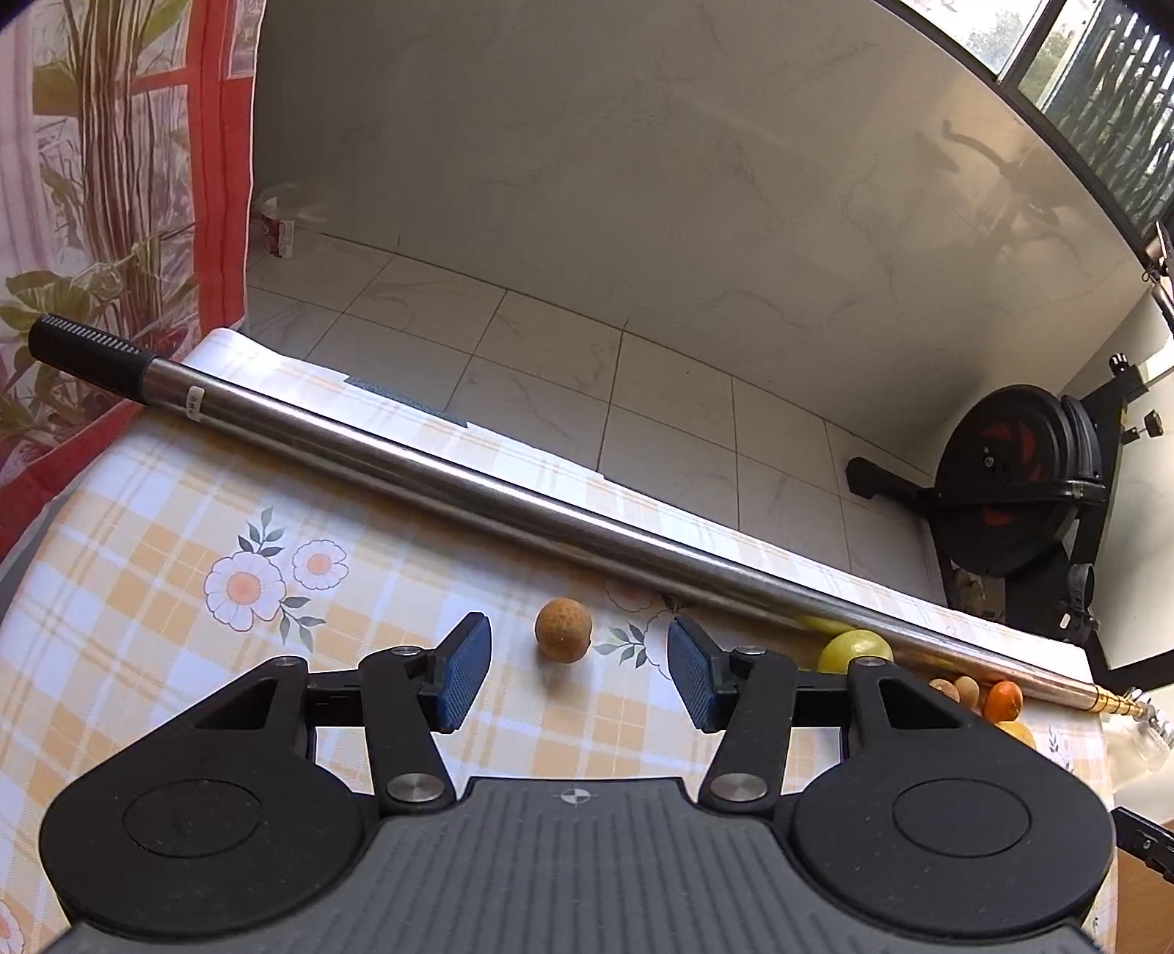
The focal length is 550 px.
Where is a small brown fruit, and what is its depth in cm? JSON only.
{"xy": [564, 632], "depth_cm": 23.4}
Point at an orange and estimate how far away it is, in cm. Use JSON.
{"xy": [1004, 701], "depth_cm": 29.6}
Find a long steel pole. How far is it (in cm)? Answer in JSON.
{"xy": [513, 500], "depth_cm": 26.3}
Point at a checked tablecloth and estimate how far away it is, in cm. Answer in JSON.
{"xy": [169, 530], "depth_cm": 21.0}
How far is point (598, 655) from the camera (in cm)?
25.6
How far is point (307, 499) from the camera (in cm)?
24.9
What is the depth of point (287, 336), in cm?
95.3
